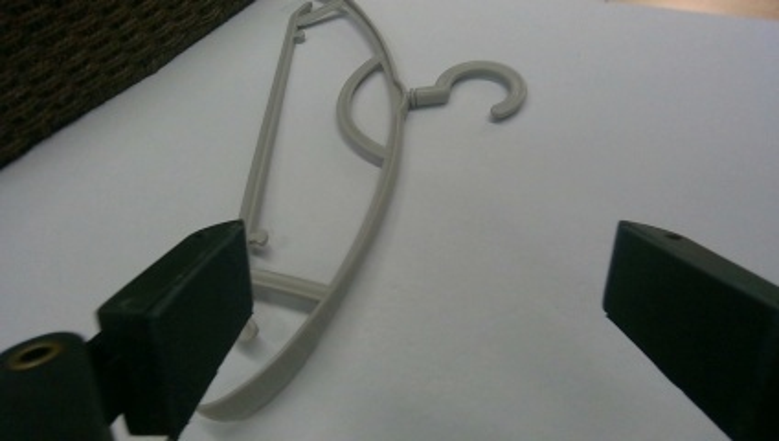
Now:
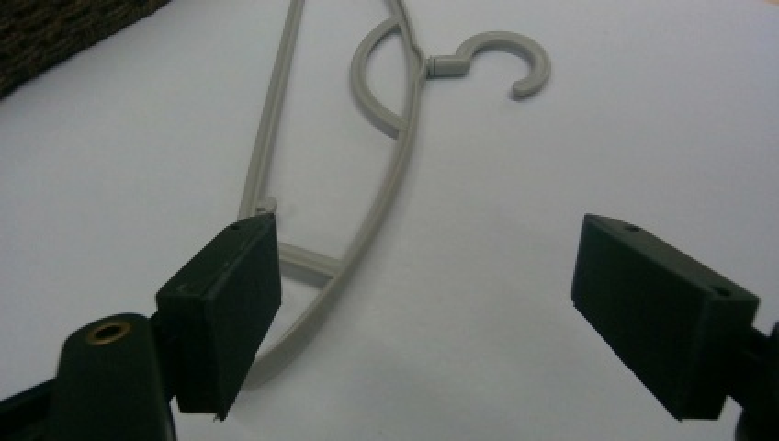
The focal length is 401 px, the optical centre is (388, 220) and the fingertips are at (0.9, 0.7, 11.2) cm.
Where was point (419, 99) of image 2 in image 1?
[402, 129]
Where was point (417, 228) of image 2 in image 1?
[405, 250]
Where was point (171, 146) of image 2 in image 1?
[169, 190]
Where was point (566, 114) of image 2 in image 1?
[545, 132]
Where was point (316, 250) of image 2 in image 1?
[307, 277]
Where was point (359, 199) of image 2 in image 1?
[347, 226]
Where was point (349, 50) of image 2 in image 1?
[336, 90]
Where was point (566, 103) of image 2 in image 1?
[545, 122]
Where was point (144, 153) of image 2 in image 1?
[143, 198]
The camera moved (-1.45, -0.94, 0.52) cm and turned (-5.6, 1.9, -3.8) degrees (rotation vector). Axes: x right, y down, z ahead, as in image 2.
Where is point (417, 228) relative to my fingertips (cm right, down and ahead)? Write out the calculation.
In image 1: (405, 250)
Lens distortion: small
With the camera's turn undone = (405, 250) rotated by (5.6, -1.9, 3.8) degrees = (391, 211)
Shift in x = 391 − 417 = -26 px
Pixels from centre = 391 − 388 = 3 px
Depth = (focal length × move right − pixels from centre × move ahead) ÷ shift = (401 × (-1.45) − 3 × 0.52) ÷ (-26) = (-581.45 − 1.56) ÷ (-26) = -583.01 ÷ (-26) = 22.4 cm
Right of the camera = (x − centre x) × depth ÷ focal length = (417 − 388) × 22.4 ÷ 401 = 1.6 cm
Down from the camera = (y − centre y) × depth ÷ focal length = (228 − 220) × 22.4 ÷ 401 = 0.4 cm
From the fingertips = (right, down, depth) − fingertips = (1.6, 0.4, 22.4) − (0.9, 0.7, 11.2) = (0.7, -0.3, 11.2) cm
If I closed now, would that point be between the fingertips? no
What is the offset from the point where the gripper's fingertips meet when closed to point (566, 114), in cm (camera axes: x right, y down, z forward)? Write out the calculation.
In image 1: (545, 132)
Lens distortion: small
With the camera's turn undone = (545, 132) rotated by (5.6, -1.9, 3.8) degrees = (540, 102)
Shift in x = 540 − 566 = -26 px
Pixels from centre = 540 − 388 = 152 px
Depth = (focal length × move right − pixels from centre × move ahead) ÷ shift = (401 × (-1.45) − 152 × 0.52) ÷ (-26) = (-581.45 − 79.04) ÷ (-26) = -660.49 ÷ (-26) = 25.4 cm
Right of the camera = (x − centre x) × depth ÷ focal length = (566 − 388) × 25.4 ÷ 401 = 11.3 cm
Down from the camera = (y − centre y) × depth ÷ focal length = (114 − 220) × 25.4 ÷ 401 = -6.7 cm
From the fingertips = (right, down, depth) − fingertips = (11.3, -6.7, 25.4) − (0.9, 0.7, 11.2) = (10.4, -7.4, 14.2) cm
If I closed now, would that point be between the fingertips? no
